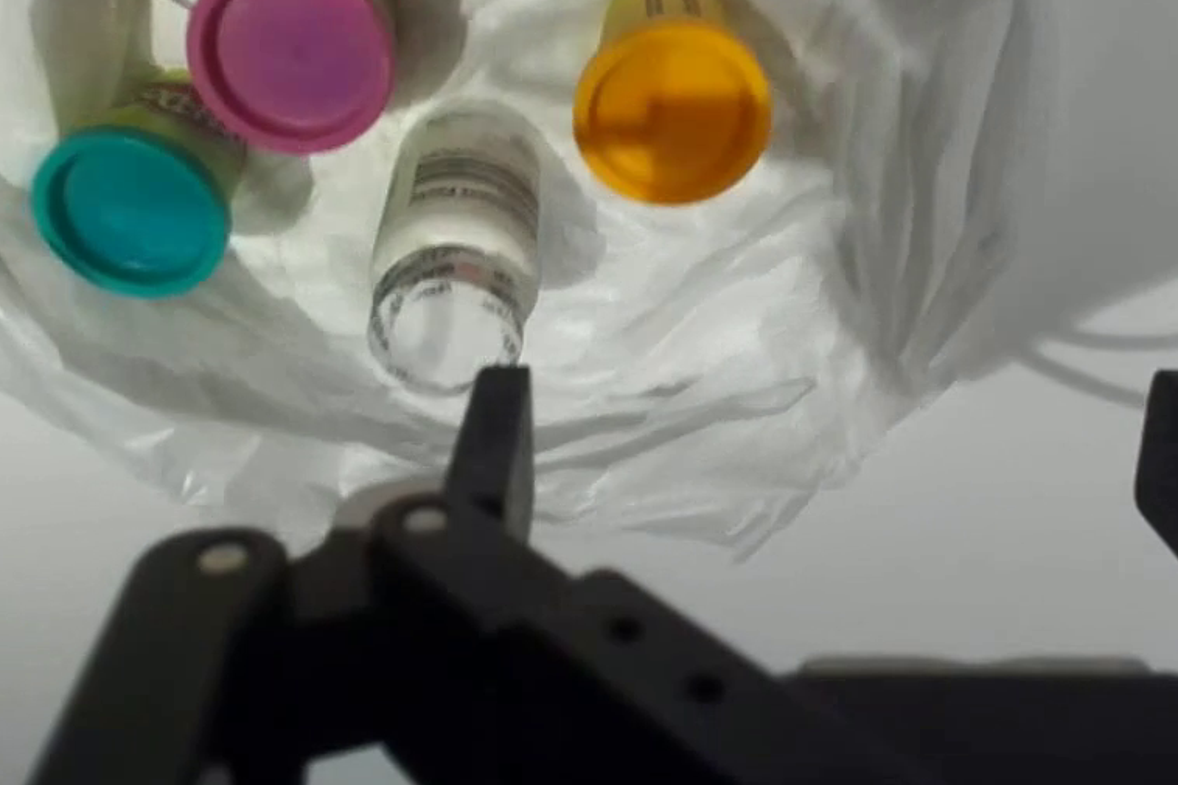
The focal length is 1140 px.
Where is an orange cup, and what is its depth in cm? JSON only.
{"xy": [673, 109], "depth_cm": 29.6}
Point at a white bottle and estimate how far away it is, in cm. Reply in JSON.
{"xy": [459, 196], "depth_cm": 30.1}
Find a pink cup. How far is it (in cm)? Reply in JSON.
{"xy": [294, 52], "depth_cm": 28.3}
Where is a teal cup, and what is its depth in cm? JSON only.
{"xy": [135, 210], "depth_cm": 30.7}
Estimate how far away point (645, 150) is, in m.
0.302
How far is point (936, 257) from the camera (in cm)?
33.7
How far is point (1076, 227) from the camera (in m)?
0.379
